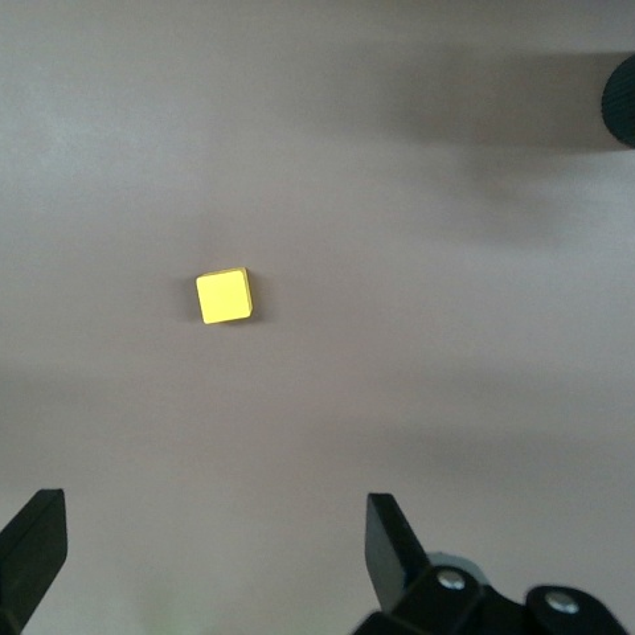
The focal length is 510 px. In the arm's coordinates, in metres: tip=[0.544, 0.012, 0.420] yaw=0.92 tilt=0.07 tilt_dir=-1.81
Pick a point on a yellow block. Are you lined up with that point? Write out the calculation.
Yellow block: at (222, 290)
Where the gripper would land: (265, 318)
Error right in the picture ≈ -0.041 m
Error up in the picture ≈ 0.036 m
Picture right, in the arm's axes = (cos(yaw), sin(yaw)) = (cos(0.92), sin(0.92)) = (0.606, 0.796)
Picture up, in the arm's axes = (-sin(yaw), cos(yaw)) = (-0.796, 0.606)
Move = error right * picture right + error up * picture up = -0.041 * (0.606, 0.796) + 0.036 * (-0.796, 0.606) = (-0.054, -0.011) m
Goal = tip + move = (0.544, 0.012) + (-0.054, -0.011) = (0.490, 0.001) m
Length of the move = sqrt((-0.054)^2 + (-0.011)^2) = 0.055 m
Lined up (within 0.02 m)? 0.055 >= 0.02, so no
